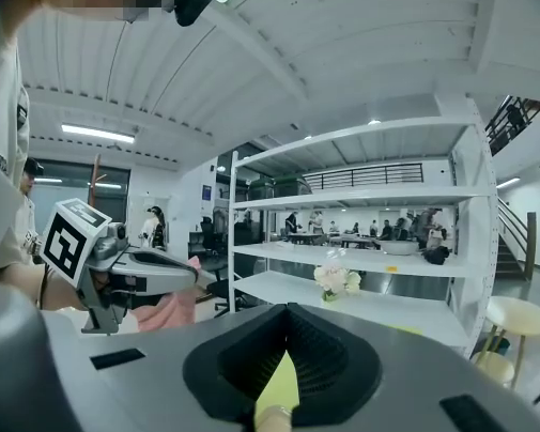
Locate the flowers with one point.
Answer: [336, 277]
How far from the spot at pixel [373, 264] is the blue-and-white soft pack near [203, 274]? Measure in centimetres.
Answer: not in this picture
